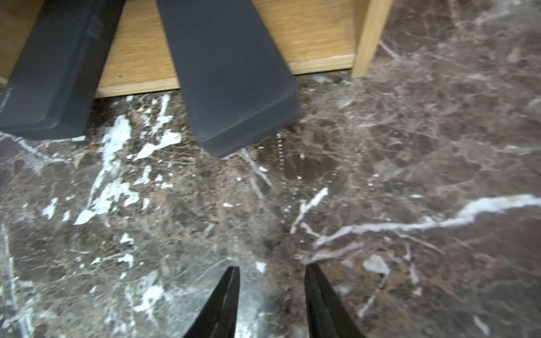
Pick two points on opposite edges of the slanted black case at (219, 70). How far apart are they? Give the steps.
True size ~ 7.1 cm
Edge pixels: (179, 81), (281, 54)
Apparent size = sqrt((281 - 179)**2 + (81 - 54)**2) = 106 px
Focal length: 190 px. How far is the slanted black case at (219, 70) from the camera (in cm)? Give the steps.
Distance = focal length * true size / apparent size = 190 * 7.1 / 106 = 12.7 cm
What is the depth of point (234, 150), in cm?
13.0
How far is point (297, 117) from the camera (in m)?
0.13
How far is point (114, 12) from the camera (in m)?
0.20
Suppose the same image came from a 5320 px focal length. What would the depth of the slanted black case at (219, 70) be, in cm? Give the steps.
Distance = focal length * true size / apparent size = 5320 * 7.1 / 106 = 356.3 cm
